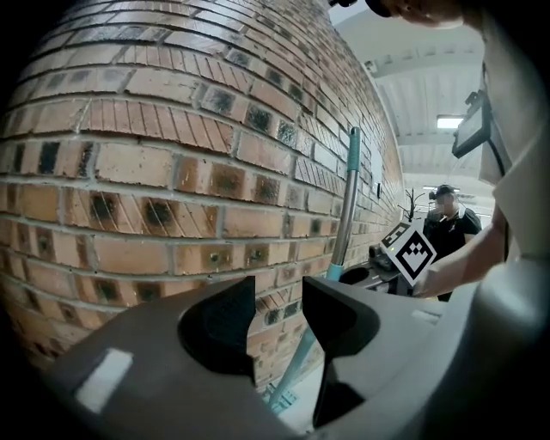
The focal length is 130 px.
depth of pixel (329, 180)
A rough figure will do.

34 cm

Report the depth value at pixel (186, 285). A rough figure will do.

16 cm

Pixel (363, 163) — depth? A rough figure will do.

50 cm

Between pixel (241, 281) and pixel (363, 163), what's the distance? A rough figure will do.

66 cm

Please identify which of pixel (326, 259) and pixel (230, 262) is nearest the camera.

pixel (230, 262)

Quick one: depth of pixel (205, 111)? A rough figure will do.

14 cm

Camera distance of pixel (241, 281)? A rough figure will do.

8 cm

